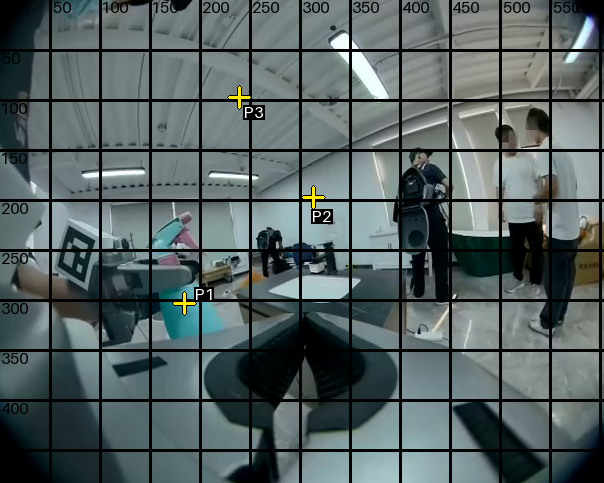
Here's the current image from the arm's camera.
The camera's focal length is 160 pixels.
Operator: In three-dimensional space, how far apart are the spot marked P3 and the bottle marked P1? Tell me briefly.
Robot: Straight line: 2.53 metres.
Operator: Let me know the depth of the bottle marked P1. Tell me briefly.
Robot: It's roughly 0.17 metres from the lens.
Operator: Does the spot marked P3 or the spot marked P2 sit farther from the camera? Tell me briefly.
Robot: The spot marked P2 is deeper.
